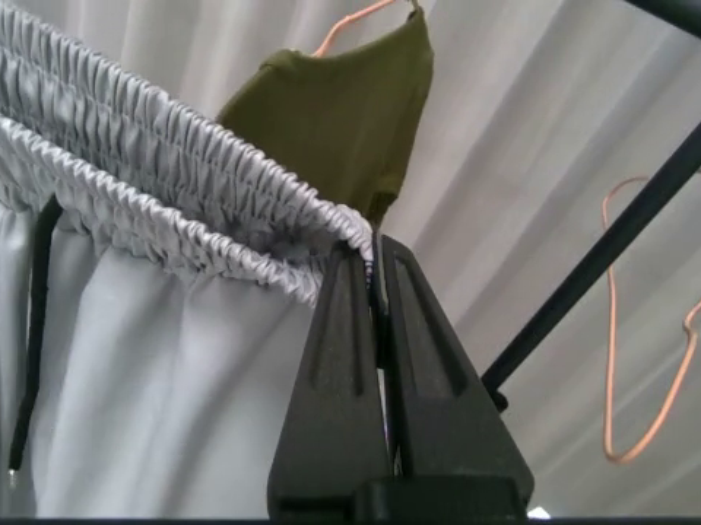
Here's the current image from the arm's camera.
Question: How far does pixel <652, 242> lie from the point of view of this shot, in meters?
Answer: 0.967

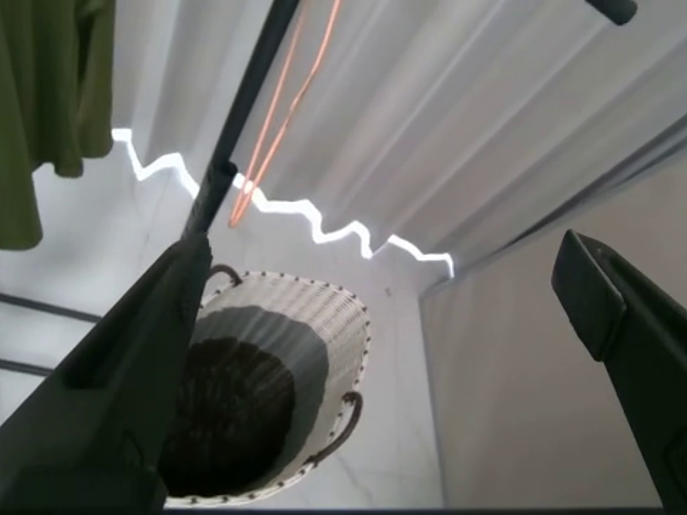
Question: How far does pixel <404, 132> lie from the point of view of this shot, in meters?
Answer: 1.285

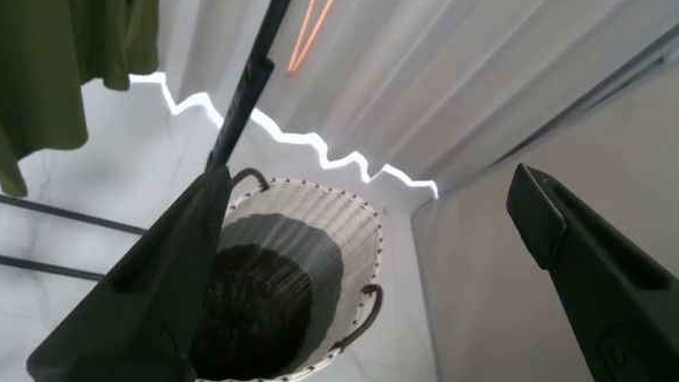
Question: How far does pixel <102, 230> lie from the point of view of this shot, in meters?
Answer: 0.975

